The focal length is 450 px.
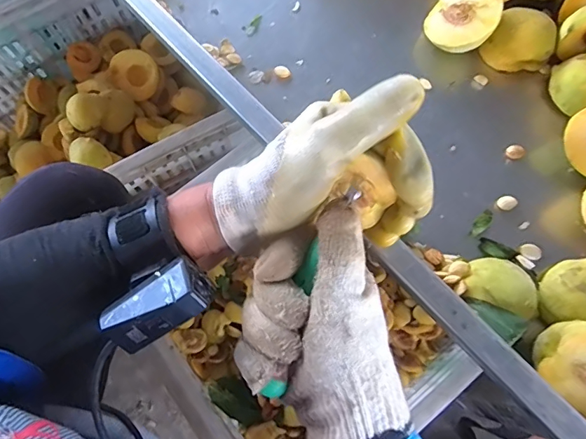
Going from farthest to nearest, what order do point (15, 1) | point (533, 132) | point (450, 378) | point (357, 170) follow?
point (15, 1), point (450, 378), point (533, 132), point (357, 170)

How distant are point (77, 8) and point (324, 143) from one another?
2.154 ft

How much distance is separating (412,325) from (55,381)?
421 millimetres

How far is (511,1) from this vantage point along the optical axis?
0.450m

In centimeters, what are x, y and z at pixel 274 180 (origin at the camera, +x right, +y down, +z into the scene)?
(-1.1, -2.3, 26.3)

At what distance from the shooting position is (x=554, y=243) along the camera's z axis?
1.355ft

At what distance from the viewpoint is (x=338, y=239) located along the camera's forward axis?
0.260 m

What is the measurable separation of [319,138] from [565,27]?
0.998ft

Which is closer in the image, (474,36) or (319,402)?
(319,402)

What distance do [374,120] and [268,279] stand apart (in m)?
0.109

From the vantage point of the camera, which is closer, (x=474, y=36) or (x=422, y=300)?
(x=422, y=300)

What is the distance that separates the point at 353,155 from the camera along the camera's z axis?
0.837 ft

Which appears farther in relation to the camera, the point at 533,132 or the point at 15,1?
the point at 15,1

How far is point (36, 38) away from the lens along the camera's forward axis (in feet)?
2.317

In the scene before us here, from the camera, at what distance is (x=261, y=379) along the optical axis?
0.255 metres

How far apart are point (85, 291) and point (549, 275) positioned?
1.135ft

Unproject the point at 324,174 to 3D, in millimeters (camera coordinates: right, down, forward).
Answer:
(18, -26, 257)

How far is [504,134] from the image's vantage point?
1.401 ft

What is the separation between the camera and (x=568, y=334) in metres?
0.324

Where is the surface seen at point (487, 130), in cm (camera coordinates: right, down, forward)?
(17.9, -8.3, 42.6)

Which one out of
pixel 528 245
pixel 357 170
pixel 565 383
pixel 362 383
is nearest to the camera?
pixel 362 383

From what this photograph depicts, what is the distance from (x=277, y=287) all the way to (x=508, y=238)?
23.0 centimetres

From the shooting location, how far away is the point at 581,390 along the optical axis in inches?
12.83
